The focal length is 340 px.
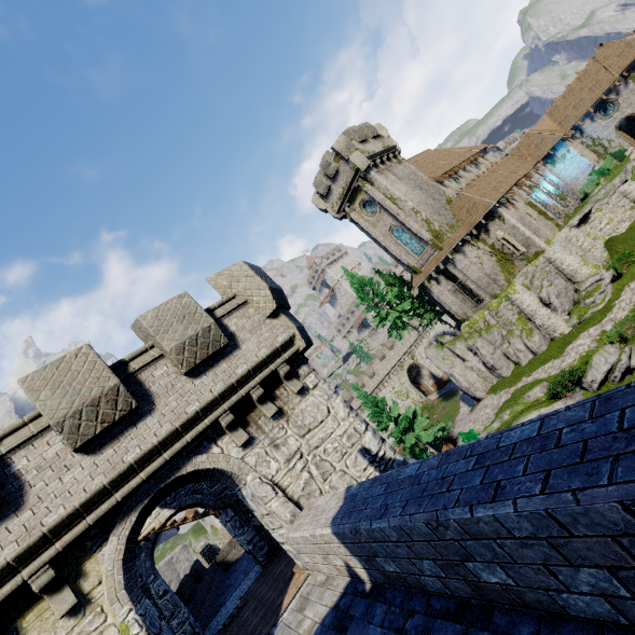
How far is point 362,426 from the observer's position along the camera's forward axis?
9.83 m

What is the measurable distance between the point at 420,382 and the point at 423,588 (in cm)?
5959

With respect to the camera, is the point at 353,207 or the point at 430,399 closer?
the point at 353,207

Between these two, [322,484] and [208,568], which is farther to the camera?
[208,568]

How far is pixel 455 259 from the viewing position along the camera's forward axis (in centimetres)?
2999

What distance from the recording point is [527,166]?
116 ft

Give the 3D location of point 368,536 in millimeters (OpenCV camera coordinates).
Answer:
(647, 2767, 4399)

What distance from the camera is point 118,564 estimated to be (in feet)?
22.2

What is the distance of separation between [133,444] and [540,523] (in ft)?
25.0

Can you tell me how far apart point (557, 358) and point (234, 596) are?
80.1 feet

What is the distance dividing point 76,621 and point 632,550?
8.42 m

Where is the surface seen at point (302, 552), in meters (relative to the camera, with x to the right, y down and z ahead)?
(-0.31, 4.95, 7.38)

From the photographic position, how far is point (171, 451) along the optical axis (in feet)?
25.3

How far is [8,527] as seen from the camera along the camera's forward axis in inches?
247

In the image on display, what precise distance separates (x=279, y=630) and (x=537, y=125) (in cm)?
4949

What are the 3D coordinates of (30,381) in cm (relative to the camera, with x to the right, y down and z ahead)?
(-571, 126, 708)

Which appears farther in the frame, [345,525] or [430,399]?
[430,399]

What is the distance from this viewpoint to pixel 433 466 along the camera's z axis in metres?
3.96

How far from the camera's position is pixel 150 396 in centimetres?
810

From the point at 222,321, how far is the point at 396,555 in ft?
23.4

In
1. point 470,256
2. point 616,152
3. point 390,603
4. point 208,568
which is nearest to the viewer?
point 390,603

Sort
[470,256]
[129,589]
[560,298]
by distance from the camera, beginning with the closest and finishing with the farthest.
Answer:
[129,589], [560,298], [470,256]

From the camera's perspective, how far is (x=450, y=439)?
32.2m
